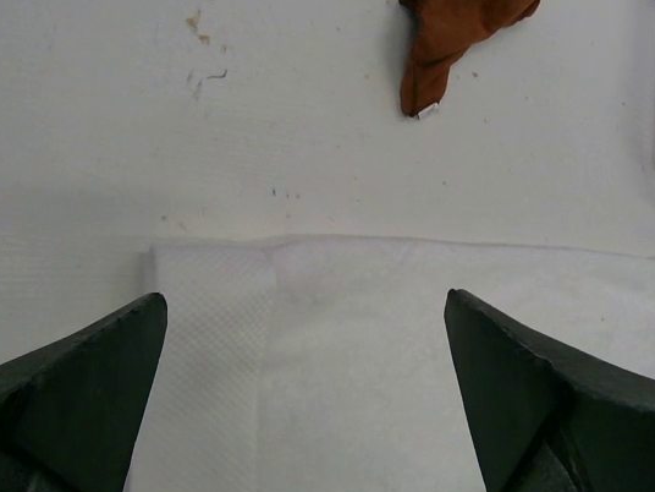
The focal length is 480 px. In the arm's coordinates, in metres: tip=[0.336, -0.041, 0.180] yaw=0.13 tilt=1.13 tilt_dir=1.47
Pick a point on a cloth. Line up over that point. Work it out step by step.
Cloth: at (307, 384)
Where the gripper would land: (198, 314)
Offset right in the image ≈ 0.076 m
Offset up in the image ≈ -0.044 m
Image right, in the arm's axes = (cos(yaw), sin(yaw)) = (cos(0.13), sin(0.13)) = (0.992, 0.130)
Image up, in the arm's axes = (-sin(yaw), cos(yaw)) = (-0.130, 0.992)
Move = offset right × image right + offset up × image up = 0.076 × (0.992, 0.130) + (-0.044) × (-0.130, 0.992) = (0.081, -0.034) m
Target = tip + move = (0.336, -0.041) + (0.081, -0.034) = (0.417, -0.075) m
Distance to move = √(0.081² + (-0.034)²) = 0.088 m
Already lined up (within 0.02 m)? 0.088 ≥ 0.02, so no
